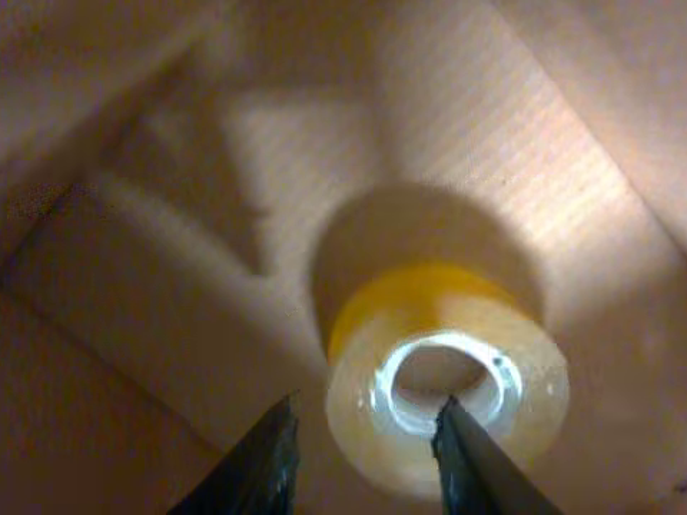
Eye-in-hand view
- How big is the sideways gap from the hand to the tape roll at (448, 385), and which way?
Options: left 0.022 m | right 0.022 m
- right 0.022 m
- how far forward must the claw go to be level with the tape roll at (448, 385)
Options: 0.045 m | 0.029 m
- 0.029 m
